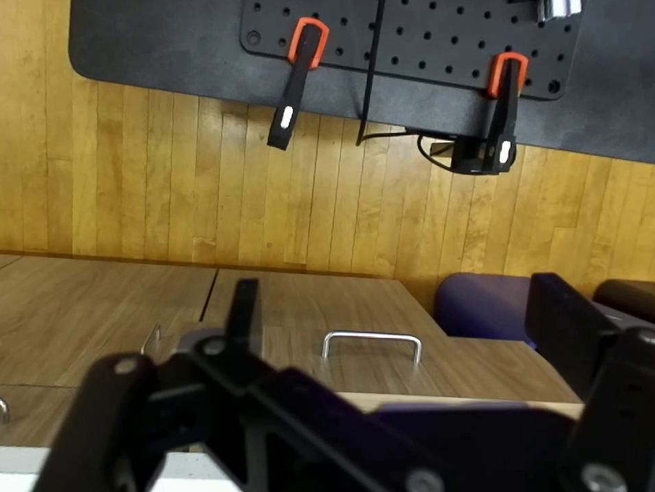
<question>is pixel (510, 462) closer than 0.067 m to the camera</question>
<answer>Nope.</answer>
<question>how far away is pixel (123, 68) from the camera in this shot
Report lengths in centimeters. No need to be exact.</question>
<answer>46 cm.</answer>
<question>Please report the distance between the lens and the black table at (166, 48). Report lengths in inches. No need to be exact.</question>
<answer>18 in.</answer>
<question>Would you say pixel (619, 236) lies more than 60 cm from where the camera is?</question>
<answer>Yep.</answer>
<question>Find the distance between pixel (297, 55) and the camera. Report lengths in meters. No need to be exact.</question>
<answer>0.46 m.</answer>
